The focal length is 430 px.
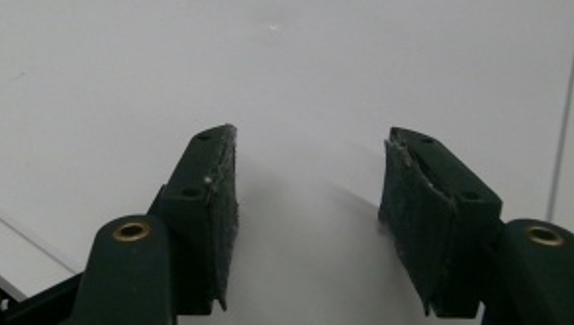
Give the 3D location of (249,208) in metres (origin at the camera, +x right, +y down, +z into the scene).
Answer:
(-0.011, 0.013, 0.122)

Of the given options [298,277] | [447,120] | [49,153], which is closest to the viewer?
[298,277]

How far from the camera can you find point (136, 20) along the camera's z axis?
0.601 feet

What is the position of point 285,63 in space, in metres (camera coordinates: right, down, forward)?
(-0.001, -0.040, 0.170)

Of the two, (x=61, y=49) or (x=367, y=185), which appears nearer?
(x=367, y=185)

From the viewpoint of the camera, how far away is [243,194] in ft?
0.41

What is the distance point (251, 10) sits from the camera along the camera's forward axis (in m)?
0.20

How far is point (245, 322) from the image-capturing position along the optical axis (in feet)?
0.33

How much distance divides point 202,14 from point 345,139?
0.312 ft

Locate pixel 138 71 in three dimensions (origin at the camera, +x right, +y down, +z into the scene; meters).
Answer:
(-0.057, -0.035, 0.159)

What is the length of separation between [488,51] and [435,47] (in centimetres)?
2.2

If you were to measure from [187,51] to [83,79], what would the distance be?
0.04 m

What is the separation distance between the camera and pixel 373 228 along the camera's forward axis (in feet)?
0.39

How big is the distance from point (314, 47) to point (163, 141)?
7.9 centimetres

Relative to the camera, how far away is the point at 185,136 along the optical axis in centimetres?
13.8

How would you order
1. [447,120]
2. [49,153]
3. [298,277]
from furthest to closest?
[447,120] → [49,153] → [298,277]

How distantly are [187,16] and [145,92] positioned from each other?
0.179 ft

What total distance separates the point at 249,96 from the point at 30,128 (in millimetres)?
74

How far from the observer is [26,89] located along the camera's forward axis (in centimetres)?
14.7

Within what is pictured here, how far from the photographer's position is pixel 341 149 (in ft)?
0.46

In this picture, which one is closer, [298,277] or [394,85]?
[298,277]

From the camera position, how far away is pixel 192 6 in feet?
0.64

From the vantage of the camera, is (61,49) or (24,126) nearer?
(24,126)
